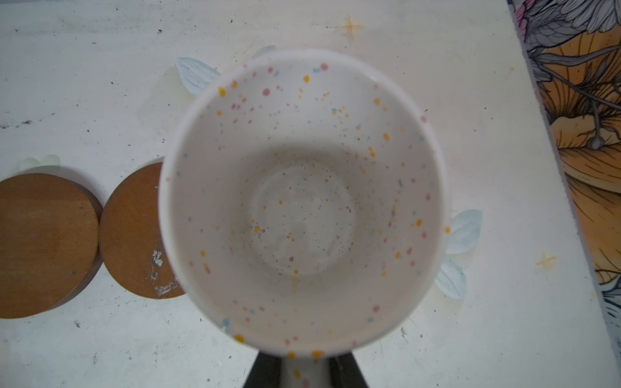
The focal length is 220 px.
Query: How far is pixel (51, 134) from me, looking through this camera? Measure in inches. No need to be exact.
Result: Maybe 8 in.
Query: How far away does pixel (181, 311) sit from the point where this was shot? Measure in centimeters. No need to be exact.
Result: Estimated at 19 cm.
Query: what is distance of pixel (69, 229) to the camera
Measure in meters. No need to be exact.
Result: The depth is 0.18 m.
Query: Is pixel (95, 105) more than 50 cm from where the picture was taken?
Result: no
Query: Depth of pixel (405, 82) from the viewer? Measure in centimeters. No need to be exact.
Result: 24 cm or so.
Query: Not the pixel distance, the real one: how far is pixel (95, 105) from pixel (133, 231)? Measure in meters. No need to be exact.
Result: Just about 0.13 m.
